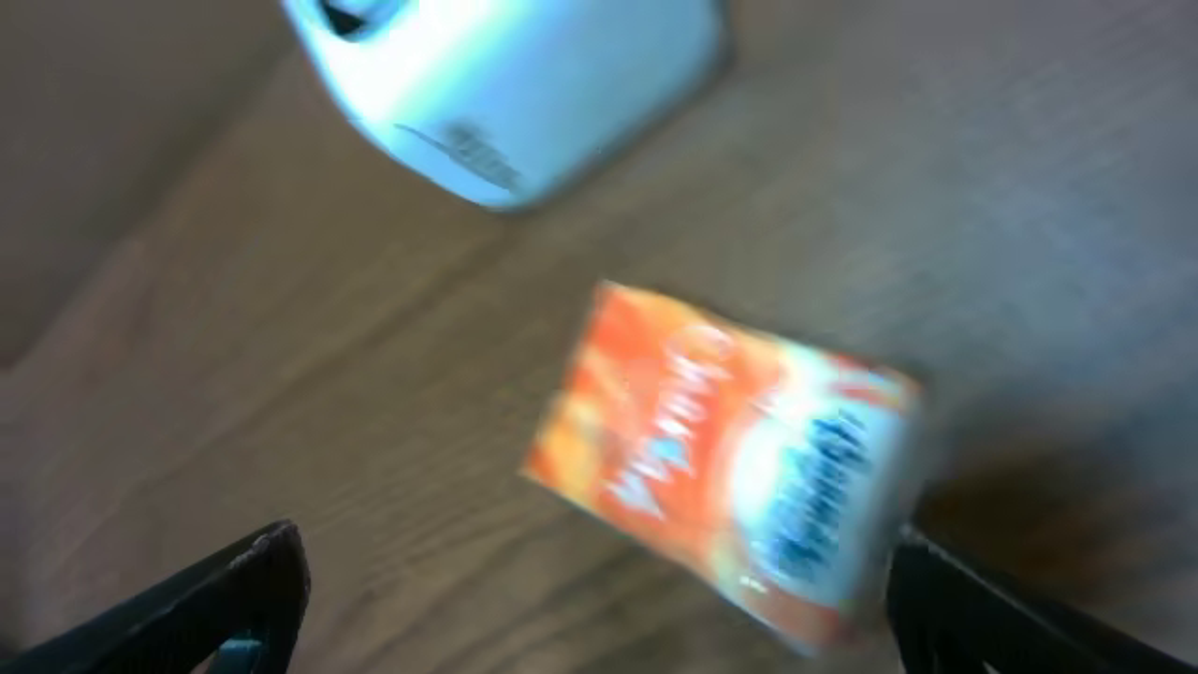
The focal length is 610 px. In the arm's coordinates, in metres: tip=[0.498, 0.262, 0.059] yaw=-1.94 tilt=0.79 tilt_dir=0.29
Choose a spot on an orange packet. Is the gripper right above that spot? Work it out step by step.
Orange packet: at (721, 450)
Going straight down, the gripper lands at: (673, 532)
Gap right in the image ~ 0.010 m
Gap up in the image ~ 0.016 m
Image right, in the arm's axes = (cos(yaw), sin(yaw)) = (cos(-1.94), sin(-1.94)) = (-0.361, -0.933)
Image up, in the arm's axes = (-sin(yaw), cos(yaw)) = (0.933, -0.361)
Move = gap right * image right + gap up * image up = 0.010 * (-0.361, -0.933) + 0.016 * (0.933, -0.361) = (0.011, -0.015) m
Target = tip + move = (0.498, 0.262) + (0.011, -0.015) = (0.509, 0.247) m
Distance to move = sqrt(0.011**2 + (-0.015)**2) = 0.019 m
Lined up (within 0.02 m)? 0.019 < 0.02, so yes
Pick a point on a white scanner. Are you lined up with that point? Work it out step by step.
White scanner: at (506, 75)
Going straight down, the gripper lands at: (673, 532)
Gap right in the image ~ -0.039 m
Gap up in the image ~ 0.107 m
Image right, in the arm's axes = (cos(yaw), sin(yaw)) = (cos(-1.94), sin(-1.94)) = (-0.361, -0.933)
Image up, in the arm's axes = (-sin(yaw), cos(yaw)) = (0.933, -0.361)
Move = gap right * image right + gap up * image up = -0.039 * (-0.361, -0.933) + 0.107 * (0.933, -0.361) = (0.114, -0.002) m
Target = tip + move = (0.498, 0.262) + (0.114, -0.002) = (0.612, 0.260) m
Distance to move = sqrt(0.114**2 + (-0.002)**2) = 0.114 m
Lined up (within 0.02 m)? 0.114 >= 0.02, so no
